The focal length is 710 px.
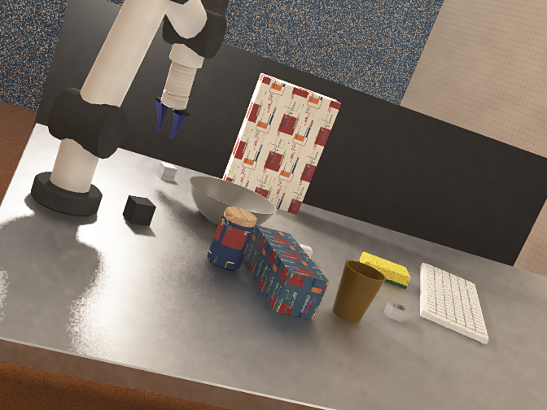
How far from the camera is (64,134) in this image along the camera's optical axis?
3.794 ft

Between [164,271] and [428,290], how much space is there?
61.9 cm

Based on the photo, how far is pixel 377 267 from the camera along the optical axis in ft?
4.818

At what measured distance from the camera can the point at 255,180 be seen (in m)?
1.692

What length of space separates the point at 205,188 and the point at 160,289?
0.502 meters

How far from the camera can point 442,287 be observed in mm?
1530

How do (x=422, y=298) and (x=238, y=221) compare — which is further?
(x=422, y=298)

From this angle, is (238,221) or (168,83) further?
(168,83)

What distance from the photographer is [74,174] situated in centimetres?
117.2

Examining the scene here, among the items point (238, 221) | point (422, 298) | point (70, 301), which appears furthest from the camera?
point (422, 298)

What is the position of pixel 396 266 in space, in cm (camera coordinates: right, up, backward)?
(26.2, -13.1, -151.4)

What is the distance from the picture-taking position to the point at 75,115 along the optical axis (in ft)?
3.740

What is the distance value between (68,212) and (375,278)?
1.740 feet

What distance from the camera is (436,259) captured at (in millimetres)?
1820

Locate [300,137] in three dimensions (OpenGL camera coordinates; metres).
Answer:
(0.064, 0.159, -1.675)

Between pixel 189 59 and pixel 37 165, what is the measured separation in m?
0.368

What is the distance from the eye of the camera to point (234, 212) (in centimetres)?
118.4

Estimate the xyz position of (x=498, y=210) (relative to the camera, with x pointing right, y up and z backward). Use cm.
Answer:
(70.0, -1.6, -223.5)

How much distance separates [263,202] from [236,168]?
0.195 meters

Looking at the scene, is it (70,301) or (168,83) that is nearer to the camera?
(70,301)

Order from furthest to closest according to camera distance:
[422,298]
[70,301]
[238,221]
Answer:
[422,298]
[238,221]
[70,301]

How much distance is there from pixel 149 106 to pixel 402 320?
0.960m

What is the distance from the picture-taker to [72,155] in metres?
1.163
